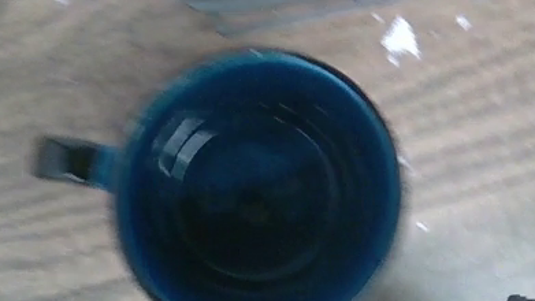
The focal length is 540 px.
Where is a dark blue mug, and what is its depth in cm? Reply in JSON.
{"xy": [255, 182], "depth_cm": 24.2}
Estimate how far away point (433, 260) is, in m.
0.241
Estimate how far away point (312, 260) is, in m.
0.230
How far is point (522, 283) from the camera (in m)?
0.240
